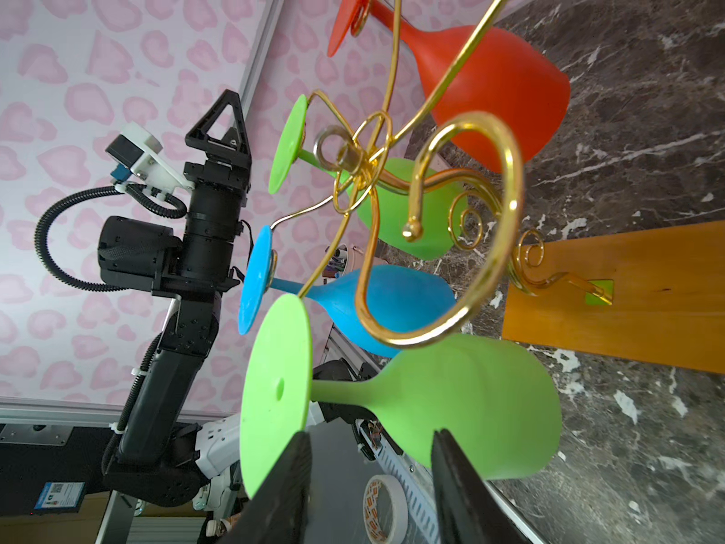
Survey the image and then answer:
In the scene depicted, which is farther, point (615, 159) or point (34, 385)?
point (34, 385)

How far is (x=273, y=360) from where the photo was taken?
13.8 cm

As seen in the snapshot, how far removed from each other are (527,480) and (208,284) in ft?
1.425

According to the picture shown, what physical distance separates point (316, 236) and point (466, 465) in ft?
2.499

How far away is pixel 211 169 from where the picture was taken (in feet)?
1.147

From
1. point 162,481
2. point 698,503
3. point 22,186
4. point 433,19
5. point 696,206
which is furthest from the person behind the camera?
point 433,19

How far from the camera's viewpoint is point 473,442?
149 mm

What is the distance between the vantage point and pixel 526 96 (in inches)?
8.46

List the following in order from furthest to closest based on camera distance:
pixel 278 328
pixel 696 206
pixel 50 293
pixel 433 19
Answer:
pixel 433 19, pixel 50 293, pixel 696 206, pixel 278 328

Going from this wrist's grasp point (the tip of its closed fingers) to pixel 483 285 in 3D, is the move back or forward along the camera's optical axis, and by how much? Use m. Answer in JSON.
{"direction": "back", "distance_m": 0.036}

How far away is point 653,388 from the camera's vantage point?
0.893 ft

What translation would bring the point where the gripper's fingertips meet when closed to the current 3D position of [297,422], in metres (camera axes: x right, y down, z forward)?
(-0.023, -0.003, 0.009)

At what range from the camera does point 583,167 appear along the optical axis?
0.384m

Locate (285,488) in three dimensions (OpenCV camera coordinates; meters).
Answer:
(-0.017, 0.044, 0.066)

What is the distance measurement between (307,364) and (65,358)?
2.643 feet

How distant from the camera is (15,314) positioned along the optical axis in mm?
595

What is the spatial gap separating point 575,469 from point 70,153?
35.82 inches

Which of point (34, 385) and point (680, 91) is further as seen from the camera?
point (34, 385)

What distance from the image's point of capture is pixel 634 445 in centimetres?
27.4

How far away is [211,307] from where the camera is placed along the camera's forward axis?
1.247 feet

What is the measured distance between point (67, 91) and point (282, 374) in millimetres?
754

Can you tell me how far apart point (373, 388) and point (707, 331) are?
0.957 feet

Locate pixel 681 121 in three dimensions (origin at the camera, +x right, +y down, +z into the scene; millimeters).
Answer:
(332, -147, 310)

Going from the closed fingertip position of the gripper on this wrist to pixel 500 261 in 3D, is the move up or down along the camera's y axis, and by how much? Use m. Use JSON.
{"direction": "up", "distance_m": 0.053}

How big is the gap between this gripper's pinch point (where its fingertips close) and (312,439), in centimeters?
78.8

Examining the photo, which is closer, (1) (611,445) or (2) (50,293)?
(1) (611,445)

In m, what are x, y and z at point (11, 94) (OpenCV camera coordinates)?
(-0.607, -0.287, 0.540)
